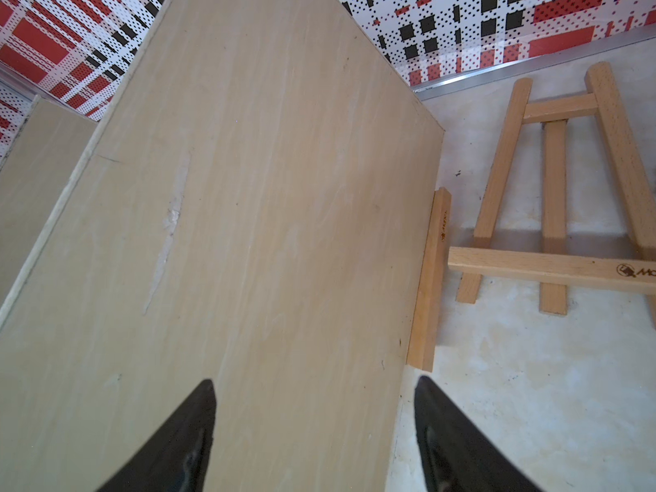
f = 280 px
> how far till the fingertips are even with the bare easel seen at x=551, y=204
22.8 cm
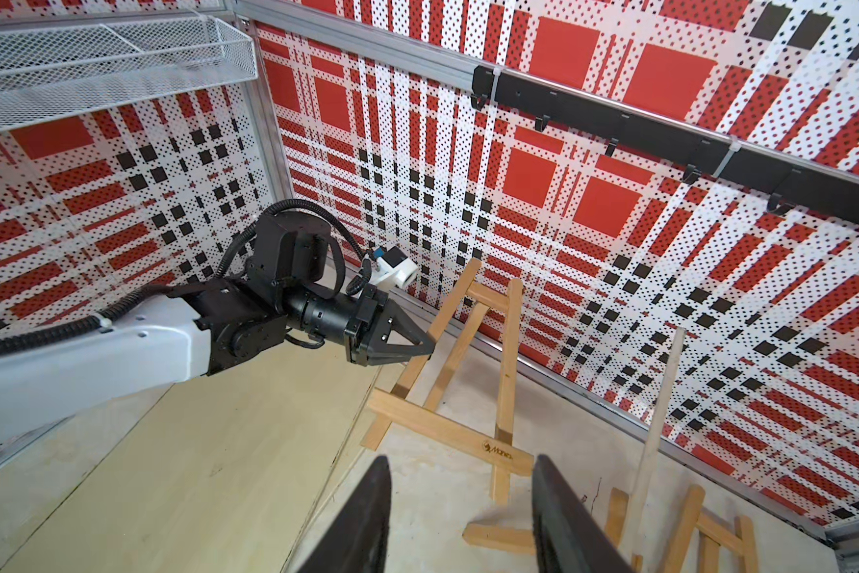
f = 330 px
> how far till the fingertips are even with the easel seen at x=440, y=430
17.5 cm
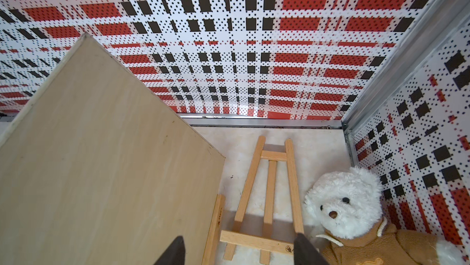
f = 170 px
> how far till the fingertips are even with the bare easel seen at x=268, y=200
25.1 cm
